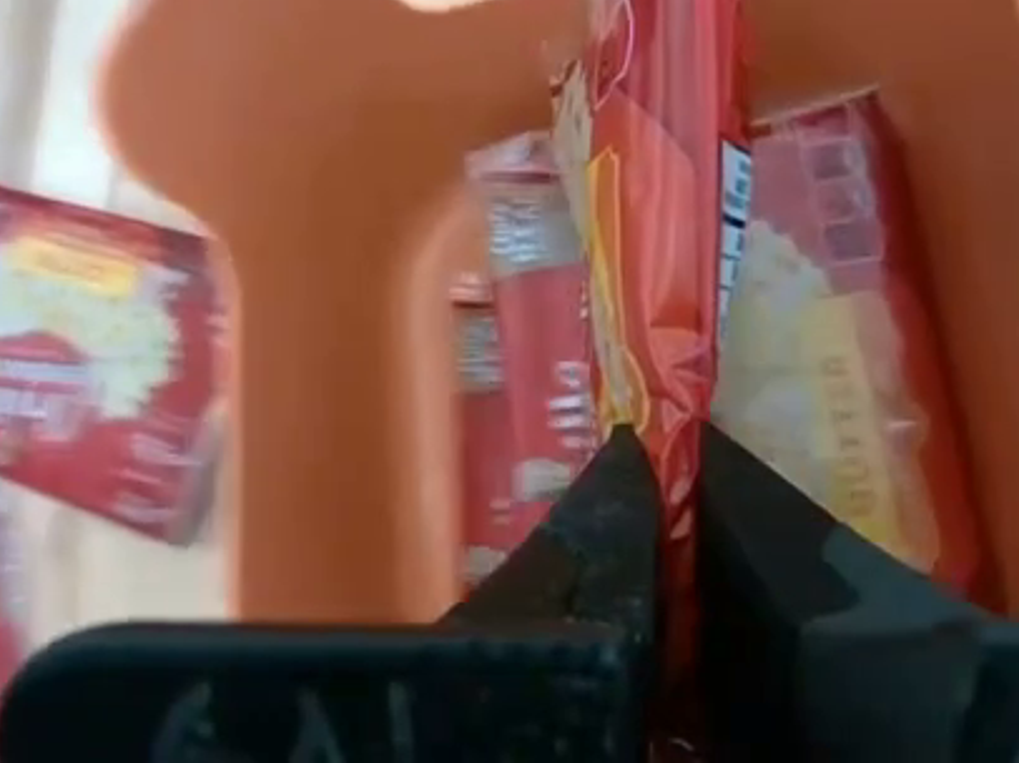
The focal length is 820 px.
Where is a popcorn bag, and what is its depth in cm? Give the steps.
Location: (48, 382)
Endpoints: (27, 484), (116, 217)
Span in pixels = sqrt((116 - 27)**2 + (484 - 217)**2) = 281 px
Actual span ~ 10.1 cm
Depth = focal length * actual span / span in pixels = 820 * 10.1 / 281 = 29.5 cm
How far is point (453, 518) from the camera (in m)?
0.251
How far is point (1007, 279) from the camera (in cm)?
14.9
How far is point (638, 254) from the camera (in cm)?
9.8
